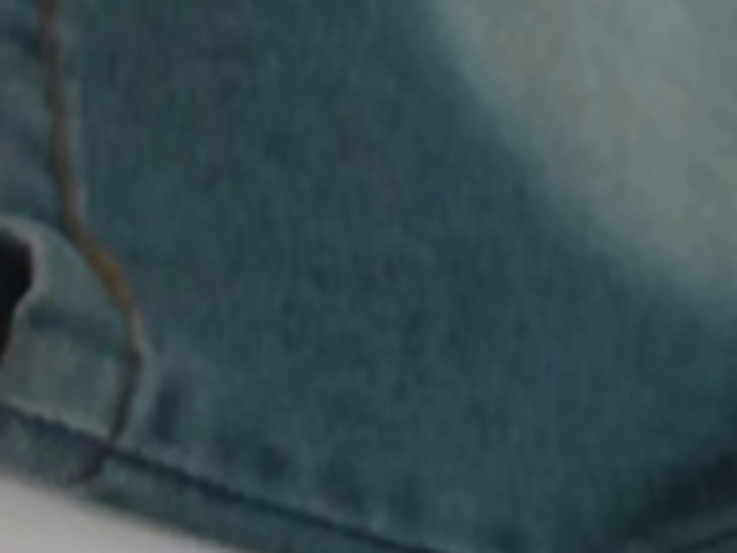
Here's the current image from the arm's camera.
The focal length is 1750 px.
The spot at pixel [582, 90] lies at roughly 11.7 inches from the camera.
The spot at pixel [508, 404] has a depth from the camera of 10.3 inches.
In camera coordinates, the spot at pixel [672, 234] has a depth of 11.8 inches.
The spot at pixel [59, 260] lies at roughly 8.3 inches from the camera.
Of the two, the spot at pixel [53, 168] and the spot at pixel [608, 191], the one nearest the camera is the spot at pixel [53, 168].
A string stretched from the spot at pixel [59, 260] to the spot at pixel [649, 53] would measure 5.5 inches.
The distance between the camera and the spot at pixel [649, 53] comes out to 12.3 inches.
